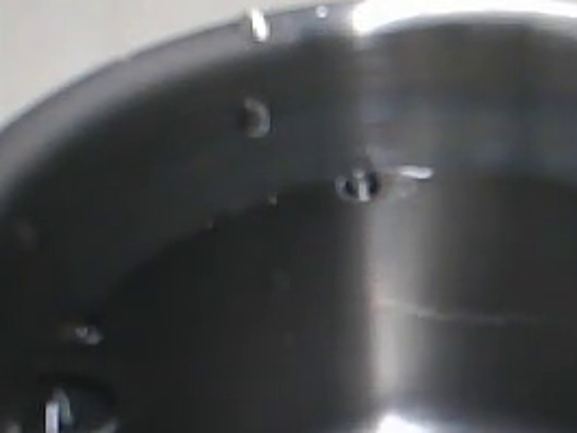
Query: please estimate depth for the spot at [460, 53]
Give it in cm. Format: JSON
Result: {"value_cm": 12.8}
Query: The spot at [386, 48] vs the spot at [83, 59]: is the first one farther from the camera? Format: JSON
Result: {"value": false}
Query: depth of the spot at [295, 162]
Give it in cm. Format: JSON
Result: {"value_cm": 13.5}
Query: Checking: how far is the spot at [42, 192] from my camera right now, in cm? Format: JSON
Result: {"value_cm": 11.3}
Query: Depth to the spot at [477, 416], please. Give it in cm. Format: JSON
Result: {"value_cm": 14.5}
